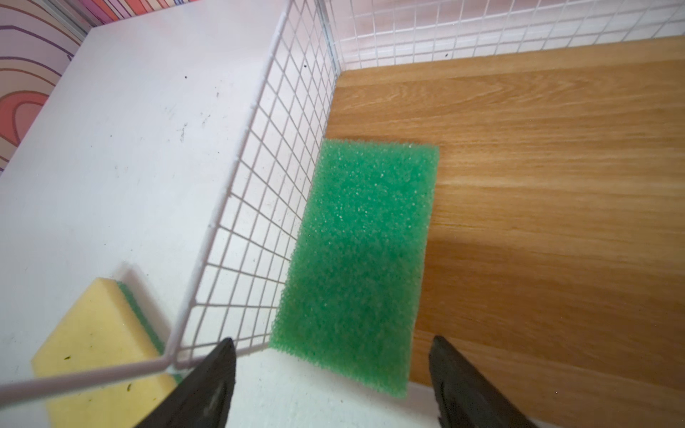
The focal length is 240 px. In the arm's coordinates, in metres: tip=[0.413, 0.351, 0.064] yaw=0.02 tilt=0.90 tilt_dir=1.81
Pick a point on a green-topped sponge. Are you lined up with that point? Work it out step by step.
Green-topped sponge: at (355, 259)
Going straight down, the gripper lands at: (343, 346)
Offset right in the image ≈ 0.008 m
Offset up in the image ≈ 0.037 m
Image right, in the arm's axes = (cos(yaw), sin(yaw)) = (cos(0.02), sin(0.02)) = (1.000, 0.020)
Image up, in the arm's axes = (-sin(yaw), cos(yaw)) = (-0.020, 1.000)
Move = offset right × image right + offset up × image up = 0.008 × (1.000, 0.020) + 0.037 × (-0.020, 1.000) = (0.007, 0.037) m
Goal = tip + move = (0.413, 0.351) + (0.007, 0.037) = (0.420, 0.388) m
Distance to move = √(0.007² + 0.037²) = 0.038 m
Lined up (within 0.02 m)? 0.038 ≥ 0.02, so no
